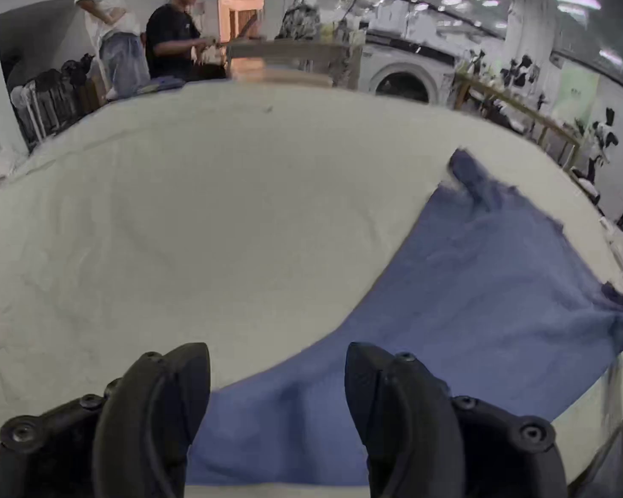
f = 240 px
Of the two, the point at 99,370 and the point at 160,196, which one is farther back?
point at 160,196

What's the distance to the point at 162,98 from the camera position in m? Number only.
0.589

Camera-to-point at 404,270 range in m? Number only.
0.245

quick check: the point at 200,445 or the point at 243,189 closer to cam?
point at 200,445

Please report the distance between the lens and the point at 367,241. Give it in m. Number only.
0.268

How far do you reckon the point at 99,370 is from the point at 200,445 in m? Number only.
0.102

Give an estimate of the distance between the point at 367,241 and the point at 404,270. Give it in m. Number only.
0.052

